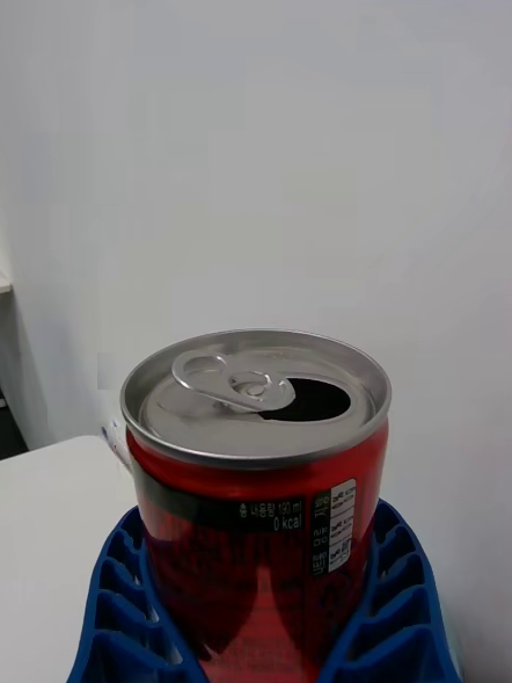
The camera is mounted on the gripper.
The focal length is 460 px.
Query: At what distance from the camera does the spot at pixel (432, 165) appear (millimeters)?
Result: 199
Query: the camera and the spot at pixel (481, 48) less than 300 millimeters apart?
Result: Yes
Query: Please tell me the depth of the spot at pixel (71, 415) as seen from the camera. Measure in millimeters.
Result: 980
Query: Note to self: check how much farther the spot at pixel (79, 411) is from the camera than the spot at pixel (507, 131). Measure in millimeters.
Result: 731
Query: Estimate, in the real 3D scene, the distance from the spot at pixel (507, 131) to the spot at pixel (71, 415). Measure in millimeters.
Result: 977
Query: the camera and the spot at pixel (358, 183) less than 100 millimeters apart?
Result: No
Query: What's the spatial distance between the spot at pixel (432, 165) and the spot at pixel (481, 48) (millimeters)?
Result: 44
Query: Depth of the spot at pixel (481, 212) from the viewer (millimeters)?
Result: 186
